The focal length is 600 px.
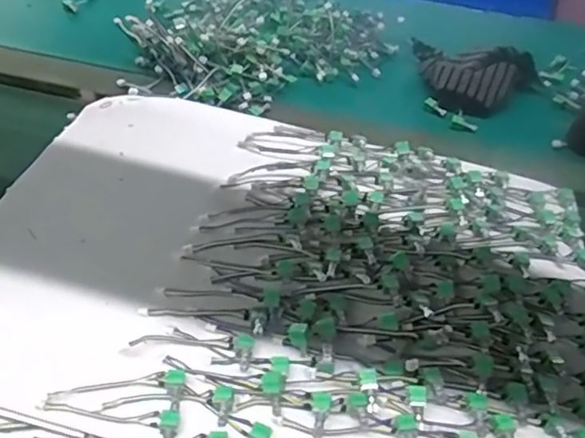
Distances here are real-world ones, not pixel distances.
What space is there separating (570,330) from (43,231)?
1.425ft

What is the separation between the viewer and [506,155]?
65.4 centimetres

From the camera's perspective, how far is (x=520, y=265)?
1.651 feet

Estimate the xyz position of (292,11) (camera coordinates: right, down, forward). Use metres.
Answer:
(-0.001, -0.279, 0.802)

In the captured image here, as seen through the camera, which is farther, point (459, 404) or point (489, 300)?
point (489, 300)

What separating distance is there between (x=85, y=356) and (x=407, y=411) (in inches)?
8.88

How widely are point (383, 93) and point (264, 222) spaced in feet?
1.040

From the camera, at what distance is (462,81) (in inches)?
27.27

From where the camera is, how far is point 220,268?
473 mm

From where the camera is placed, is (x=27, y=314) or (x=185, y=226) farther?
(x=185, y=226)

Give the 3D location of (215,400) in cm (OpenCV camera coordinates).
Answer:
(-5.1, 12.0, 39.7)

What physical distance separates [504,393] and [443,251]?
0.418 ft

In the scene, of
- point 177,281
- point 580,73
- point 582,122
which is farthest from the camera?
point 580,73

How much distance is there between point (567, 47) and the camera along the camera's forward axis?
2.637 ft

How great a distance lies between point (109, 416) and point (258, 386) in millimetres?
101

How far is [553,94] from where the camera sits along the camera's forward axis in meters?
0.722

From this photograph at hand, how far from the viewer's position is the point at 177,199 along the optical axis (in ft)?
1.717

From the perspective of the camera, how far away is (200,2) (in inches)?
33.60

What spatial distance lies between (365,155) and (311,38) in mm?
252

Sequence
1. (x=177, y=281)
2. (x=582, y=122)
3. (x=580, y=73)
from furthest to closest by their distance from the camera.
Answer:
(x=580, y=73), (x=582, y=122), (x=177, y=281)

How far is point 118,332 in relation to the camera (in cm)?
43.0

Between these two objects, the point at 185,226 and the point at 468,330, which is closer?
the point at 468,330

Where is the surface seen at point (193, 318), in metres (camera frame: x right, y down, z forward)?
(-0.074, 0.074, 0.443)
